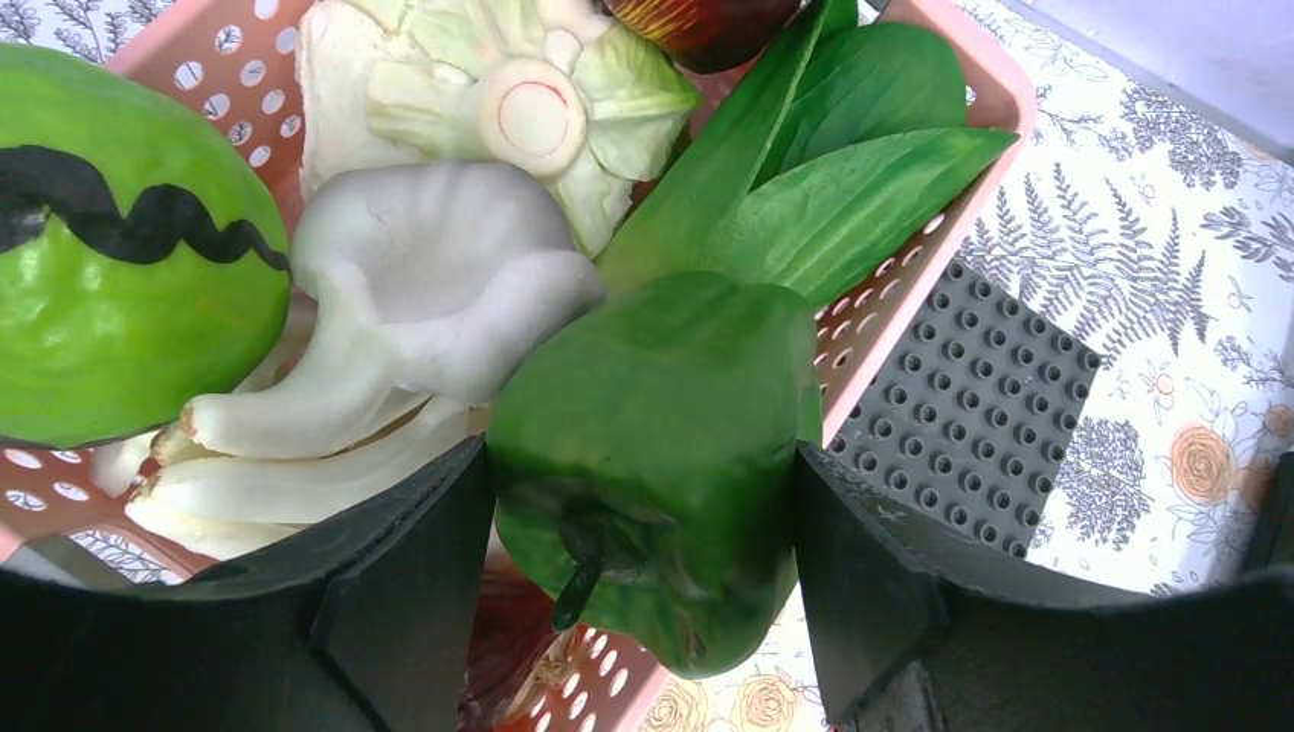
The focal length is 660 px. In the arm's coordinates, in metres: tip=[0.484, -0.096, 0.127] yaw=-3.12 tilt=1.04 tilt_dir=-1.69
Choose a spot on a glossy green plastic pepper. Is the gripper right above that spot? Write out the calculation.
Glossy green plastic pepper: pixel (658, 407)
Where the gripper would land: (640, 455)
Error right in the image ≈ -0.004 m
Error up in the image ≈ 0.007 m
Image right, in the arm's axes = (cos(yaw), sin(yaw)) = (cos(-3.12), sin(-3.12)) = (-1.000, -0.022)
Image up, in the arm's axes = (-sin(yaw), cos(yaw)) = (0.022, -1.000)
Move = error right × image right + error up × image up = -0.004 × (-1.000, -0.022) + 0.007 × (0.022, -1.000) = (0.004, -0.007) m
Goal = tip + move = (0.484, -0.096) + (0.004, -0.007) = (0.488, -0.103) m
Length of the move = √(0.004² + (-0.007)²) = 0.008 m
Lined up (within 0.02 m)? 0.008 < 0.02, so yes
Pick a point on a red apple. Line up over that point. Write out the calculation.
Red apple: pixel (711, 34)
Where the gripper would land: (640, 455)
Error right in the image ≈ 0.025 m
Error up in the image ≈ 0.122 m
Image right, in the arm's axes = (cos(yaw), sin(yaw)) = (cos(-3.12), sin(-3.12)) = (-1.000, -0.022)
Image up, in the arm's axes = (-sin(yaw), cos(yaw)) = (0.022, -1.000)
Move = error right × image right + error up × image up = 0.025 × (-1.000, -0.022) + 0.122 × (0.022, -1.000) = (-0.022, -0.123) m
Goal = tip + move = (0.484, -0.096) + (-0.022, -0.123) = (0.462, -0.219) m
Length of the move = √((-0.022)² + (-0.123)²) = 0.125 m
Lined up to begin with (within 0.02 m)? 0.125 ≥ 0.02, so no
